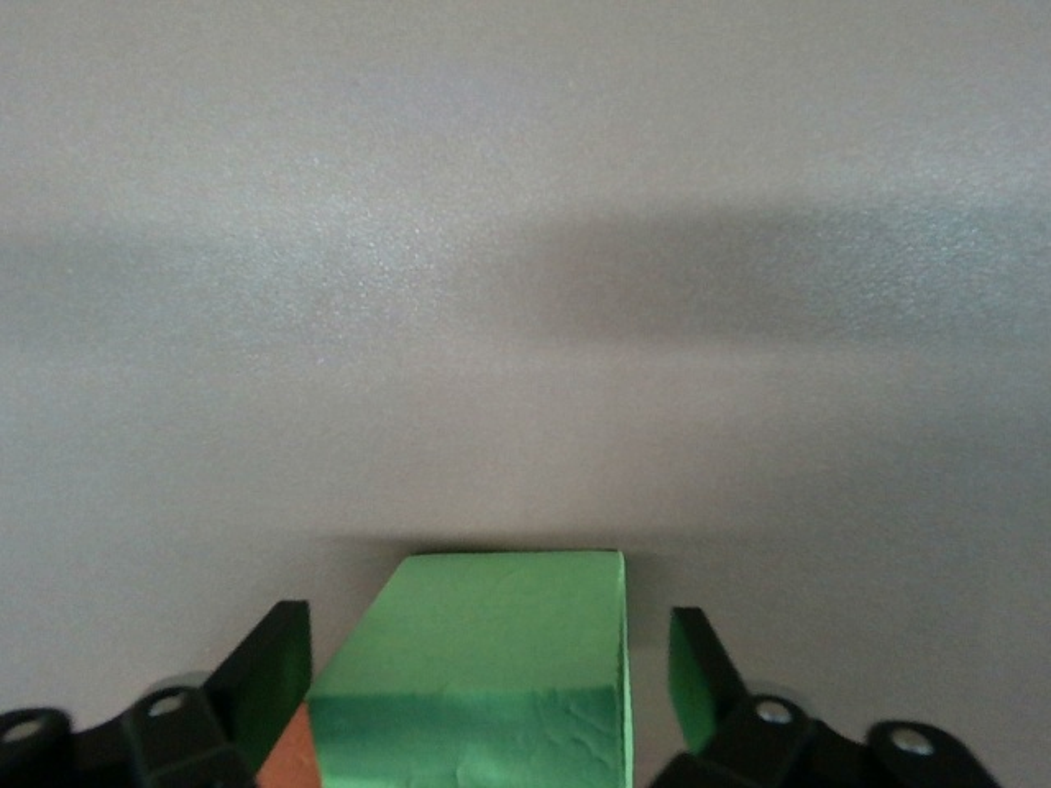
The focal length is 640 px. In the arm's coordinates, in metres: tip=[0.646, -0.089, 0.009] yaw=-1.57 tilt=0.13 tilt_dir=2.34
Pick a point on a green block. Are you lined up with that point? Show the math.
Green block: at (477, 665)
Going straight down, the gripper lands at: (490, 641)
Offset right in the image ≈ 0.004 m
Offset up in the image ≈ 0.017 m, ignoring height (the point only appears below the landing spot because of the viewpoint)
Image right, in the arm's axes = (cos(yaw), sin(yaw)) = (cos(-1.57), sin(-1.57)) = (0.001, -1.000)
Image up, in the arm's axes = (-sin(yaw), cos(yaw)) = (1.000, 0.001)
Move = offset right × image right + offset up × image up = 0.004 × (0.001, -1.000) + 0.017 × (1.000, 0.001) = (0.017, -0.004) m
Target = tip + move = (0.646, -0.089) + (0.017, -0.004) = (0.663, -0.093) m
Distance to move = √(0.017² + (-0.004)²) = 0.017 m
Lined up (within 0.02 m)? 0.017 < 0.02, so yes
